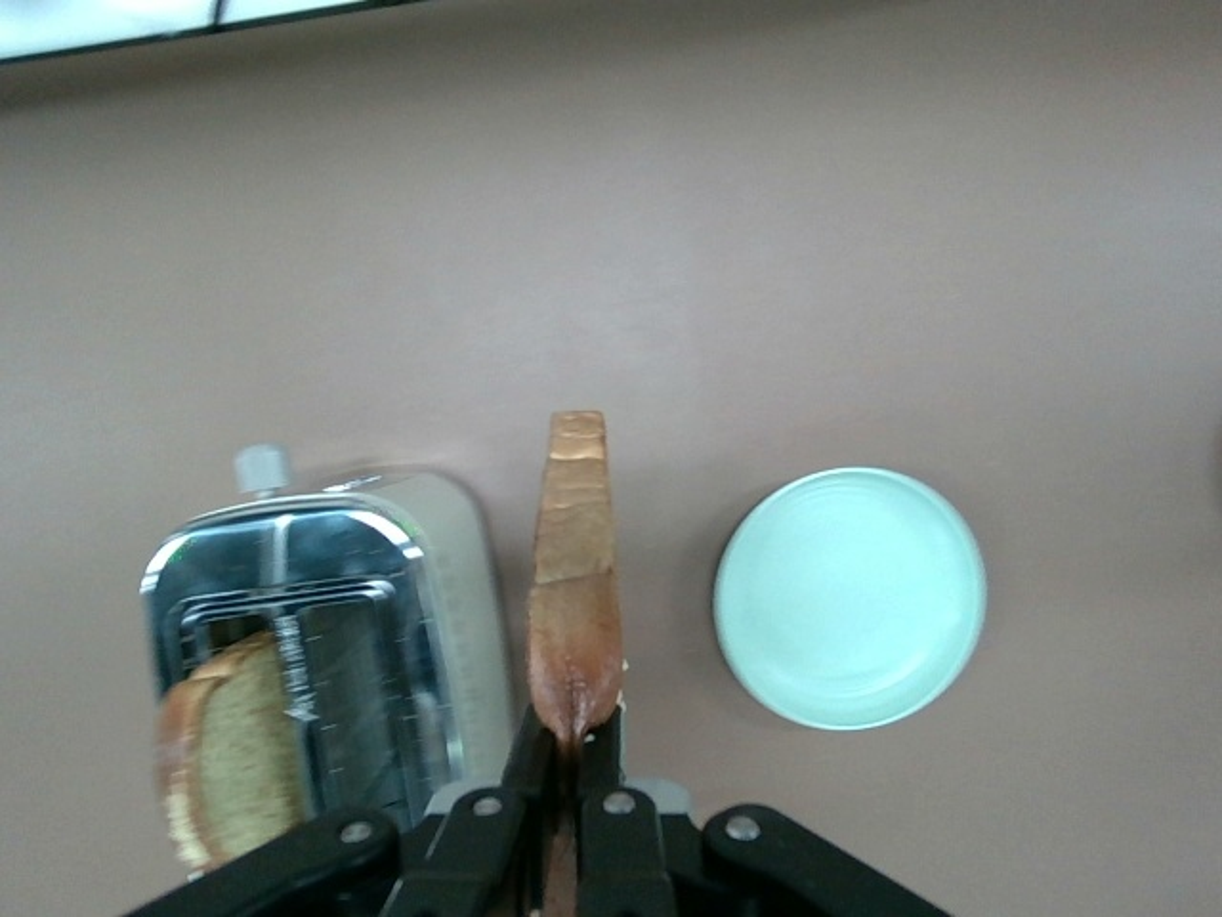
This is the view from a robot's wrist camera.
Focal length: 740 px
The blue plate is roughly 203 mm across.
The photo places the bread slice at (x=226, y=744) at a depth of 363 mm.
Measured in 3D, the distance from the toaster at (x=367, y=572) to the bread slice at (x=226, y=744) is 107 mm.
